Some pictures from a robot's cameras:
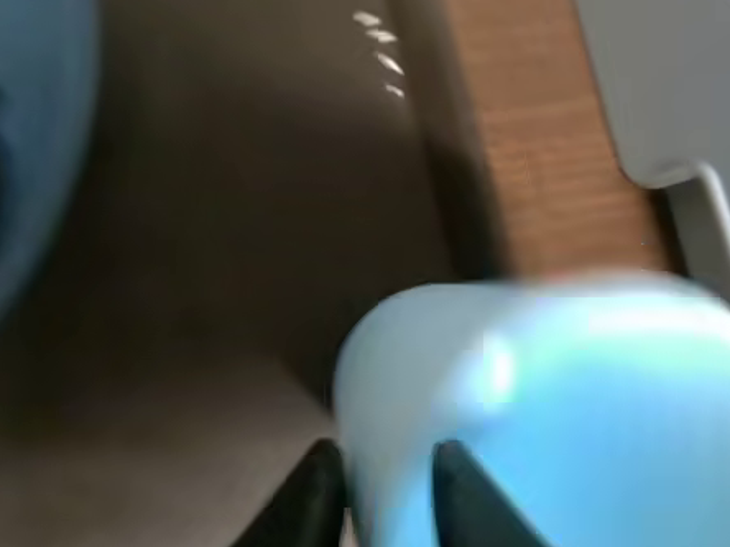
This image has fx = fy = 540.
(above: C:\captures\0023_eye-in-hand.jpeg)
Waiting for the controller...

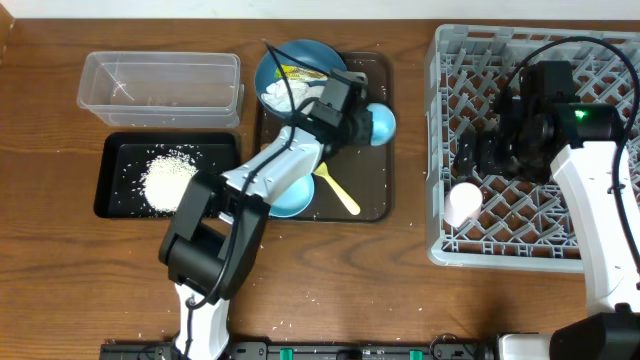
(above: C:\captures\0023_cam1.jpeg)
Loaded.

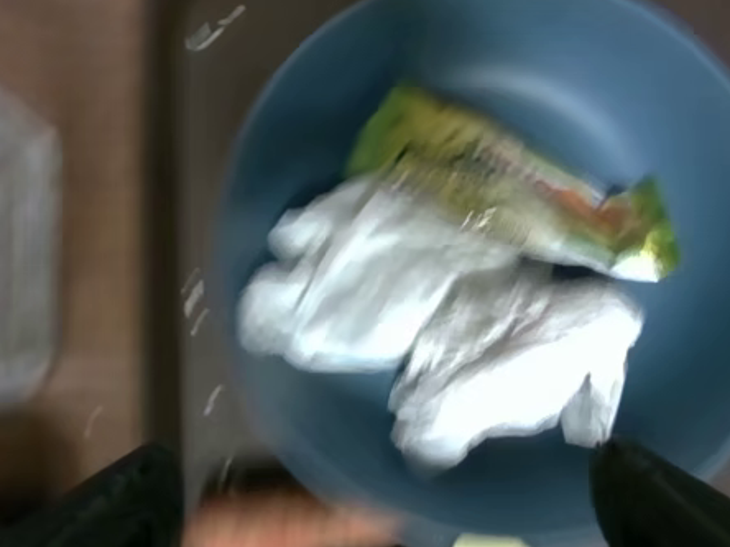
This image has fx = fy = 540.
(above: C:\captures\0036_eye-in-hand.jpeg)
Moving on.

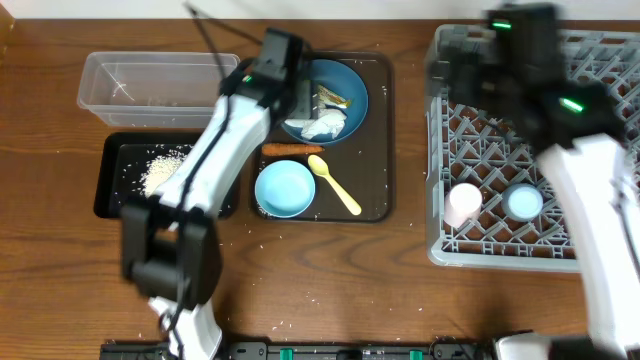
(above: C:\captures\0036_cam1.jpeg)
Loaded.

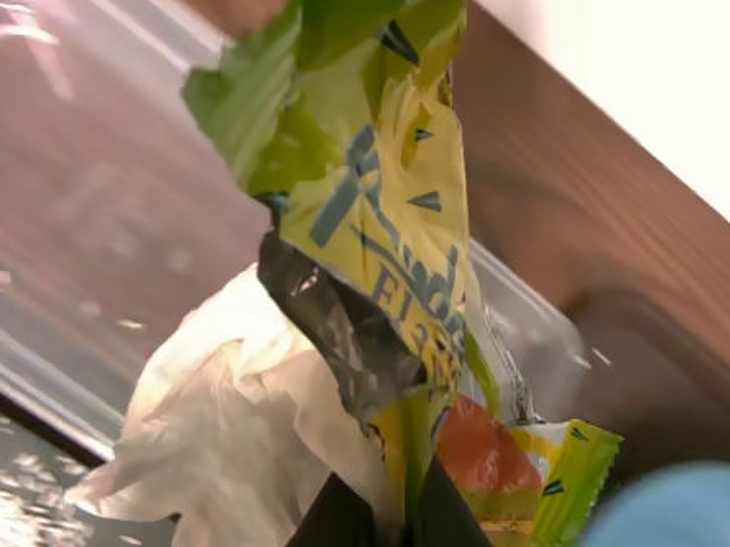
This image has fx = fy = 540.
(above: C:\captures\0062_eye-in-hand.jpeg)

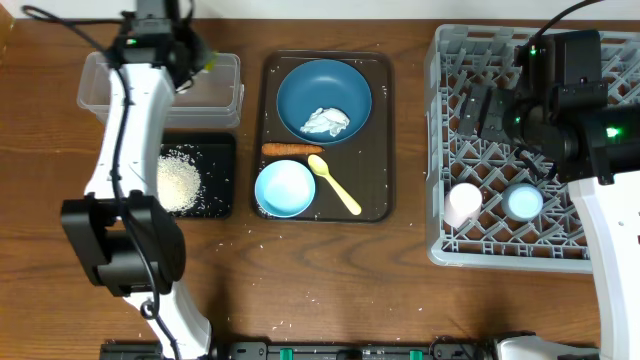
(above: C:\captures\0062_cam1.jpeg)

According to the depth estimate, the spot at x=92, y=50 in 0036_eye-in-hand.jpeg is 23 cm from the camera.
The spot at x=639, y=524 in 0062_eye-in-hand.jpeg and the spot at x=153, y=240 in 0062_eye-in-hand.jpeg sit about 31 cm from each other.
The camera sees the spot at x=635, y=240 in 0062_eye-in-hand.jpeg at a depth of 33 cm.
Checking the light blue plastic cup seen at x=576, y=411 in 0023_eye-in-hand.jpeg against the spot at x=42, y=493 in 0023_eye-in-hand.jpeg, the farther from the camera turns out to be the spot at x=42, y=493 in 0023_eye-in-hand.jpeg.
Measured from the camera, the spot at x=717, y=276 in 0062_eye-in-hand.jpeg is 35 cm away.
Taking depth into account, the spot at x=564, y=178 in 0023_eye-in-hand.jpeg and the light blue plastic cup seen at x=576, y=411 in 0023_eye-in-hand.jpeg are 12 cm apart.
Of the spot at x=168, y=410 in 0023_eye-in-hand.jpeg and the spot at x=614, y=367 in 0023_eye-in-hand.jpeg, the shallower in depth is the spot at x=614, y=367 in 0023_eye-in-hand.jpeg.
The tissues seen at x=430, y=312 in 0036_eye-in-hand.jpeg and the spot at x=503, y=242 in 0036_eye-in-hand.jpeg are 4 cm apart.
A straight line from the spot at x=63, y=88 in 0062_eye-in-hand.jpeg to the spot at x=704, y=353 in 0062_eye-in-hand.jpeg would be 40 cm long.
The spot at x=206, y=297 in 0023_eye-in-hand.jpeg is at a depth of 15 cm.
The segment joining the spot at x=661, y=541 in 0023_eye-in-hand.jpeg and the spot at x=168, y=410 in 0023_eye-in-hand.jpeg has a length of 12 cm.
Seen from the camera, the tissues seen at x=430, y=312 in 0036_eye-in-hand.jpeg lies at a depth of 19 cm.
